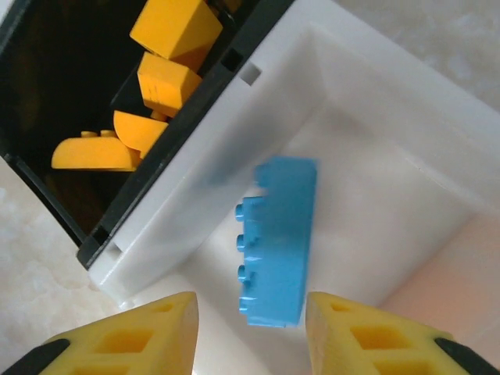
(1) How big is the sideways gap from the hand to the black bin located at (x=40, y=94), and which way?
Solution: Left 0.127 m
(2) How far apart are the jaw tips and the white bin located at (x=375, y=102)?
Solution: 0.089 m
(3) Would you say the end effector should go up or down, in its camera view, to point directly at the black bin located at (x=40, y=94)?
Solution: Up
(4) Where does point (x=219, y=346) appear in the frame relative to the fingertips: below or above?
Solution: Below
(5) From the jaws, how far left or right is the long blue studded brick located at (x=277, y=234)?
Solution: Right 0.013 m
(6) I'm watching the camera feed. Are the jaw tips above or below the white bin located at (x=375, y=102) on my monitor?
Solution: Below
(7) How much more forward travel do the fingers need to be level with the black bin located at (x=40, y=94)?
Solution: 0.123 m
